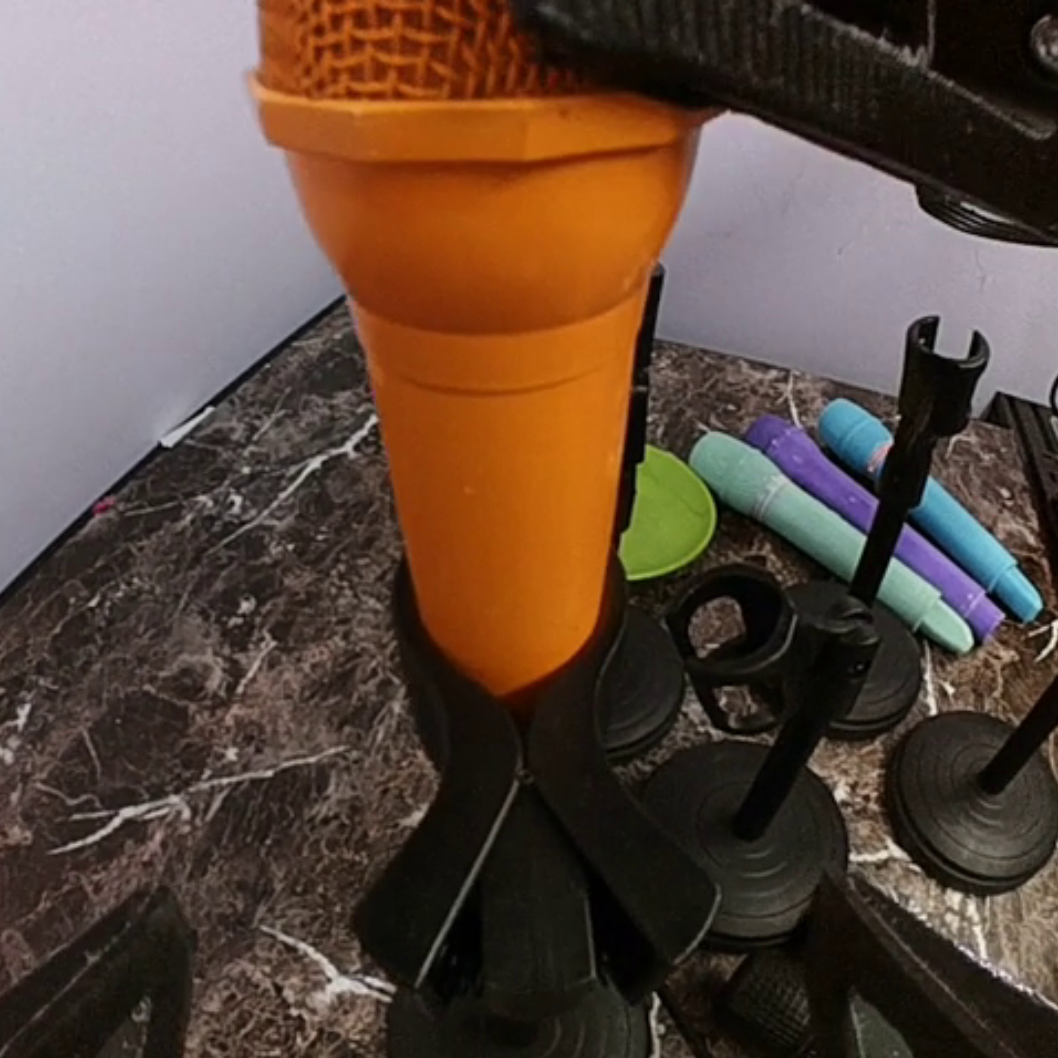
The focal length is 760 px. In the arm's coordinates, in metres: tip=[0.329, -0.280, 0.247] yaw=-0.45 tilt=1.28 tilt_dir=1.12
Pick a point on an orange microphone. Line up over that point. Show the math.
Orange microphone: at (492, 198)
Spot straight below the gripper: (500, 956)
Error right in the picture ~ 0.000 m
Error up in the picture ~ 0.033 m
Picture right, in the arm's axes = (cos(yaw), sin(yaw)) = (cos(-0.45), sin(-0.45)) = (0.900, -0.435)
Picture up, in the arm's axes = (-sin(yaw), cos(yaw)) = (0.435, 0.900)
Move = error right * picture right + error up * picture up = 0.000 * (0.900, -0.435) + 0.033 * (0.435, 0.900) = (0.014, 0.030) m
Target = tip + move = (0.329, -0.280) + (0.014, 0.030) = (0.343, -0.250) m
Distance to move = sqrt(0.014**2 + 0.030**2) = 0.033 m
Lined up before moving (within 0.02 m)? 0.033 >= 0.02, so no
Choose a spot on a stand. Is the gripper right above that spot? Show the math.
Stand: at (970, 786)
Spot straight below the gripper: (500, 956)
Error right in the picture ~ 0.249 m
Error up in the picture ~ 0.127 m
Picture right, in the arm's axes = (cos(yaw), sin(yaw)) = (cos(-0.45), sin(-0.45)) = (0.900, -0.435)
Picture up, in the arm's axes = (-sin(yaw), cos(yaw)) = (0.435, 0.900)
Move = error right * picture right + error up * picture up = 0.249 * (0.900, -0.435) + 0.127 * (0.435, 0.900) = (0.279, 0.006) m
Target = tip + move = (0.329, -0.280) + (0.279, 0.006) = (0.608, -0.274) m
Distance to move = sqrt(0.279**2 + 0.006**2) = 0.279 m
Lined up (within 0.02 m)? 0.279 >= 0.02, so no
